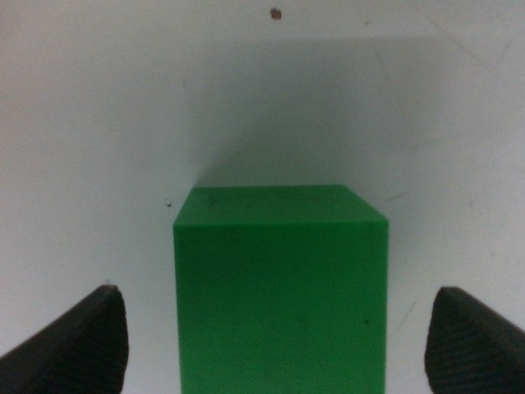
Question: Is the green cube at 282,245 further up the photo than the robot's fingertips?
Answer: yes

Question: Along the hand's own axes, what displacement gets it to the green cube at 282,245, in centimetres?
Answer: 0.1 cm to the right, 1.9 cm up and 0.5 cm forward

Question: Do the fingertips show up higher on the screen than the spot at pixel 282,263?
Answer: no

